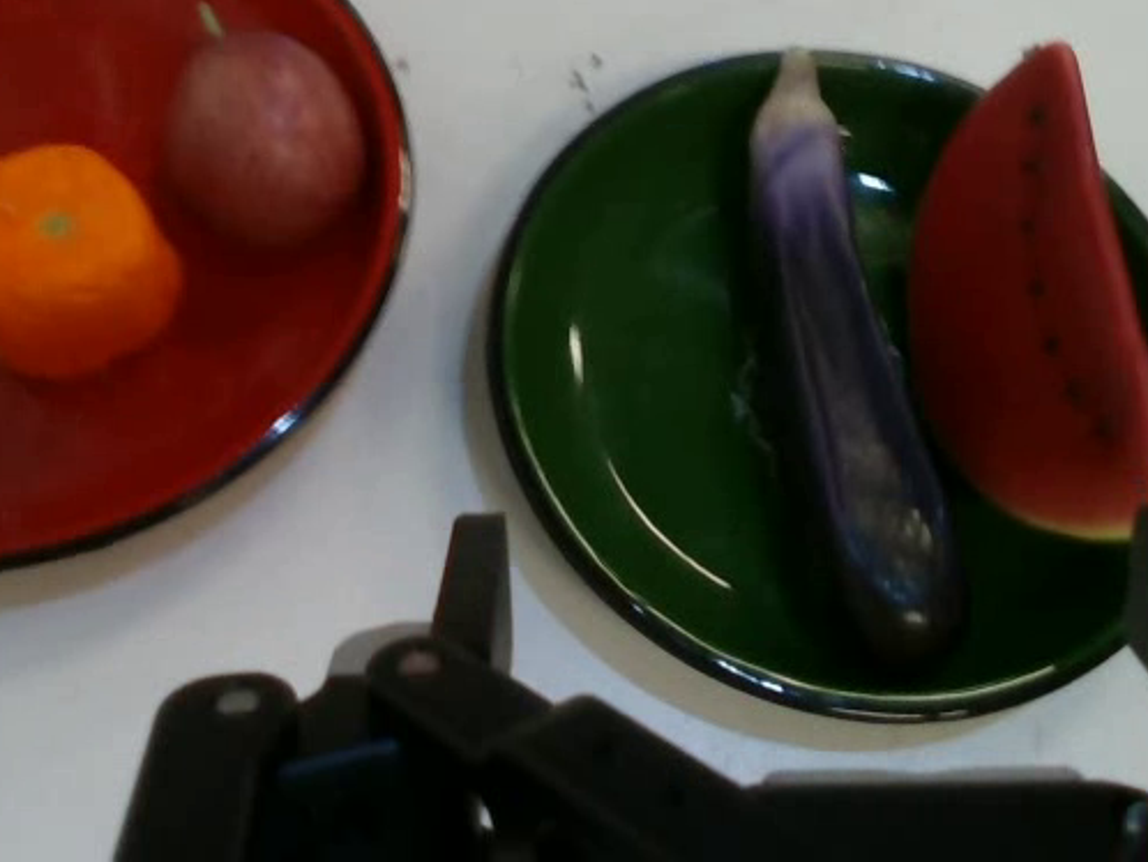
1. Check whether the width of the dark red round fruit near column 263, row 134 is under 8 cm.
(A) Yes
(B) No
(A)
2. What is the maximum extent of the purple eggplant near column 847, row 379?
(A) 10.7 cm
(B) 18.1 cm
(C) 3.7 cm
(D) 6.3 cm
(B)
3. How long does the watermelon slice near column 1038, row 309 measure from end to end?
(A) 13.5 cm
(B) 6.4 cm
(A)
4. Measure the width of the purple eggplant near column 847, row 379 from the image.
(A) 2.1 cm
(B) 3.7 cm
(B)
5. Estimate depth: the green plate near column 625, row 379.
(A) 44.6 cm
(B) 88.5 cm
(A)
